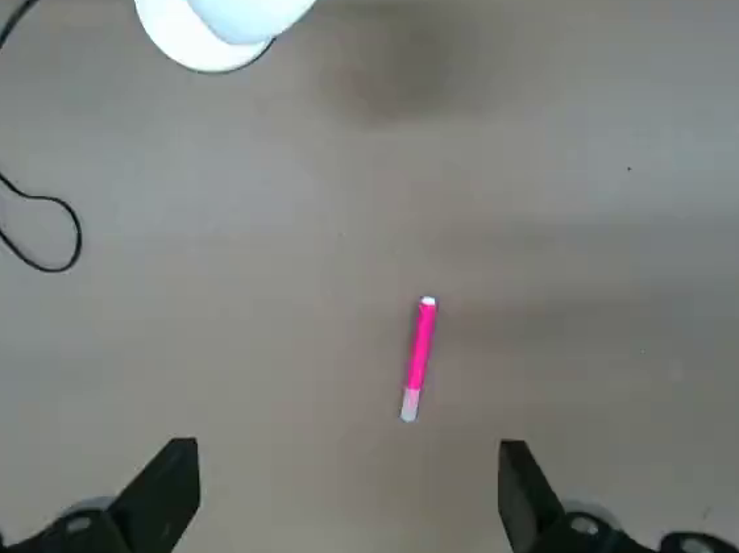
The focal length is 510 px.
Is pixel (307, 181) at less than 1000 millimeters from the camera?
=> yes
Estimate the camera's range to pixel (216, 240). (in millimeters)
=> approximately 523 millimeters
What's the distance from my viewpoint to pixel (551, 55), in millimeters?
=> approximately 497 millimeters
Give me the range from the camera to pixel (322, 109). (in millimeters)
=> approximately 506 millimeters
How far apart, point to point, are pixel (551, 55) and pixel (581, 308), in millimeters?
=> approximately 256 millimeters
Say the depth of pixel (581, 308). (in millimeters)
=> approximately 529 millimeters
